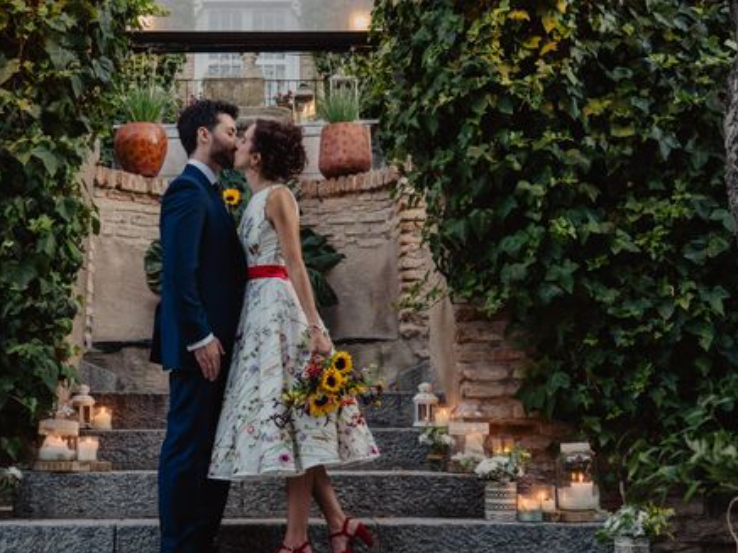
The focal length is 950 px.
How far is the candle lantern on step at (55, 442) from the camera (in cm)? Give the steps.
Edge pixels: (58, 417), (58, 461)
Real size ≈ 20.6 cm
Apparent size = 461 - 417 = 44 px
Depth = focal length * real size / apparent size = 950 * 20.6 / 44 = 444.8 cm
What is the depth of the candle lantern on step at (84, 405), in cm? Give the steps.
Edge pixels: (76, 387), (92, 425)
Real size ≈ 21.9 cm
Apparent size = sqrt((92 - 76)^2 + (425 - 387)^2) = 41 px
Depth = focal length * real size / apparent size = 950 * 21.9 / 41 = 507.4 cm
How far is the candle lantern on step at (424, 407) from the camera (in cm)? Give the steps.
Edge pixels: (425, 381), (425, 427)
Real size ≈ 23.8 cm
Apparent size = 427 - 381 = 46 px
Depth = focal length * real size / apparent size = 950 * 23.8 / 46 = 491.5 cm
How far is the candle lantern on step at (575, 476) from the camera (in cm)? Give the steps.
Edge pixels: (579, 441), (578, 521)
Real size ≈ 34.2 cm
Apparent size = sqrt((579 - 578)^2 + (521 - 441)^2) = 80 px
Depth = focal length * real size / apparent size = 950 * 34.2 / 80 = 406.1 cm
